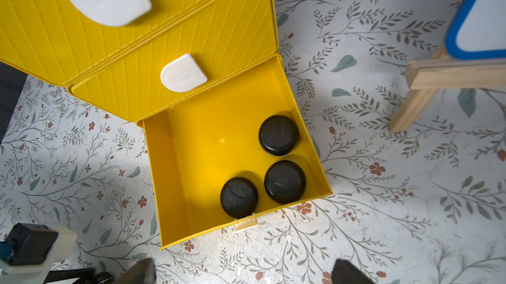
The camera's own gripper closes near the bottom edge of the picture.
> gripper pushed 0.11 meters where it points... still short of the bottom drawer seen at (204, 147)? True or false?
True
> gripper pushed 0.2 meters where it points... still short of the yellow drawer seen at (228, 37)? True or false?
False
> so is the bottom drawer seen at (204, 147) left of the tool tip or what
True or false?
True
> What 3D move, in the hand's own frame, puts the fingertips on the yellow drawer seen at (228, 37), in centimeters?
The TCP reaches the yellow drawer seen at (228, 37) after a tool-frame translation of 1.6 centimeters to the left, 10.5 centimeters up and 12.7 centimeters forward.
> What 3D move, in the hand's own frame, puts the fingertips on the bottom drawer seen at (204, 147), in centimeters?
It's 6.4 centimeters to the left, 2.1 centimeters down and 20.0 centimeters forward in the gripper's frame.
